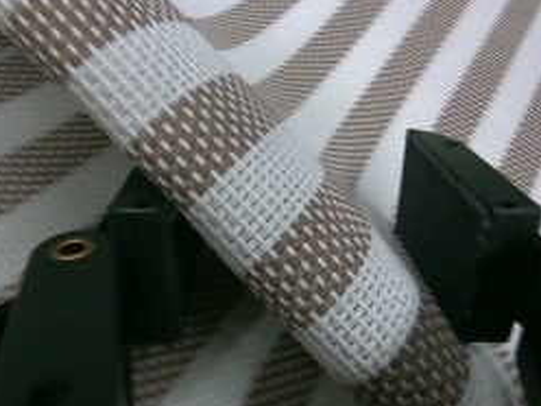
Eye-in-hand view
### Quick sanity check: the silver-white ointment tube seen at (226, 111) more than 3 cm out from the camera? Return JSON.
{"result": null}

